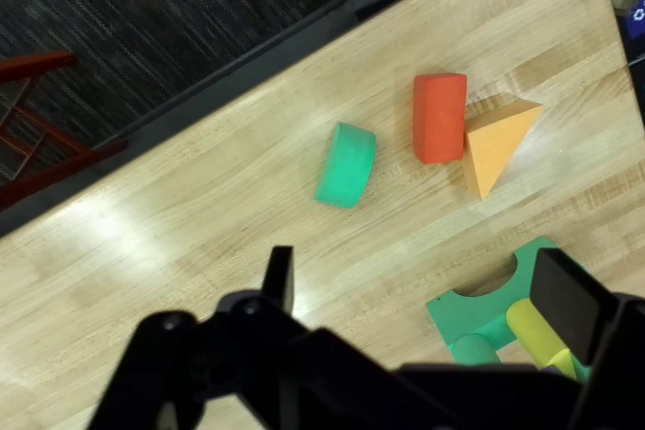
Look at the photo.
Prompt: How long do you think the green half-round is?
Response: 7.7 cm

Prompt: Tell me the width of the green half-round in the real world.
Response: 4.2 cm

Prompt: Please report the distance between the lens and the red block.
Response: 38.4 cm

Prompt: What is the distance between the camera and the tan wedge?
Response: 40.1 cm

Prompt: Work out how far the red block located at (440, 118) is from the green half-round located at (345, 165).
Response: 9.3 cm

